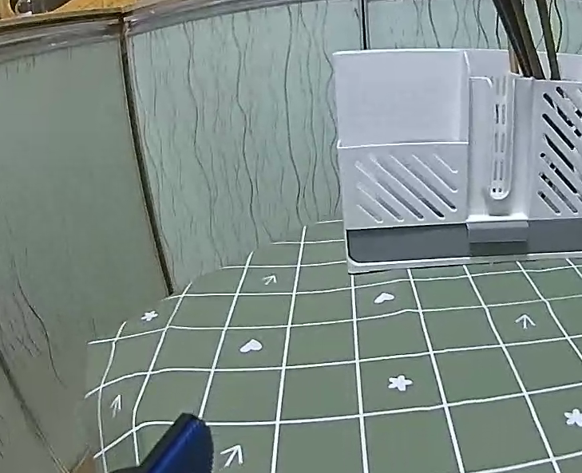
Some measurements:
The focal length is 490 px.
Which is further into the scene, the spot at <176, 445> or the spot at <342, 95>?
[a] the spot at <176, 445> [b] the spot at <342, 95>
b
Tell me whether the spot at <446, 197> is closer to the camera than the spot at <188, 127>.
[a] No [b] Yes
b
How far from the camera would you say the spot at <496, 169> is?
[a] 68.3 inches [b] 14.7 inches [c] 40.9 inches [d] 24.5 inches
b
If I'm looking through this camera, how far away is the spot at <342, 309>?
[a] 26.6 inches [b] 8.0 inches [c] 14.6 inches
c
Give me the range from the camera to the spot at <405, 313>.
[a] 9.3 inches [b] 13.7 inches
b
